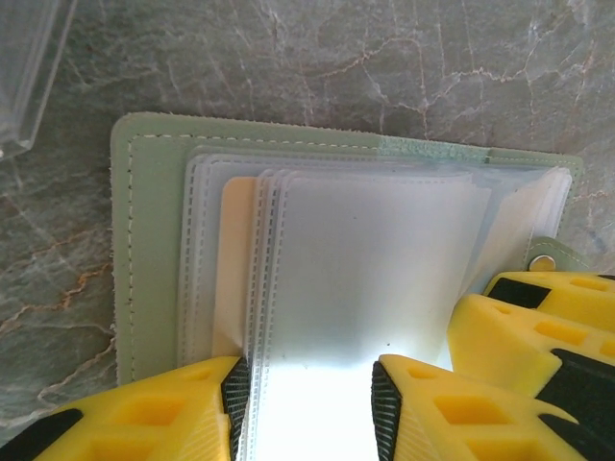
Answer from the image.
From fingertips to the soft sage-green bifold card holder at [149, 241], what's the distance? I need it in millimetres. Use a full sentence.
The separation between the fingertips and the soft sage-green bifold card holder at [149, 241] measures 49 millimetres.
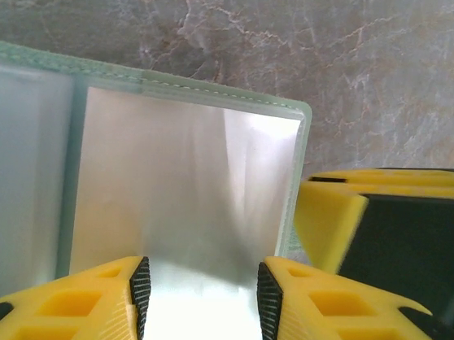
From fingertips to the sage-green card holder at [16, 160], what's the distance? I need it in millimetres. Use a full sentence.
The separation between the fingertips and the sage-green card holder at [16, 160] measures 59 millimetres.
